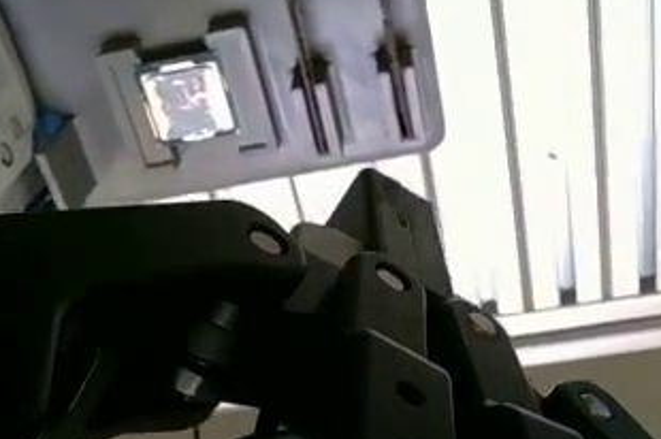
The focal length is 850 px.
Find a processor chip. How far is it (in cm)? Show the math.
Pixel: (184, 90)
Edges: (177, 60), (197, 140)
Span in the image = sqrt((197 - 177)^2 + (140 - 60)^2) = 82 px
True span: about 3.5 cm
Distance from the camera = focal length * true span / span in the image = 850 * 3.5 / 82 = 36.3 cm
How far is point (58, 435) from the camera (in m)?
0.089
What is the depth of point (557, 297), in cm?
42.5
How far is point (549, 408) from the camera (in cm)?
11.6
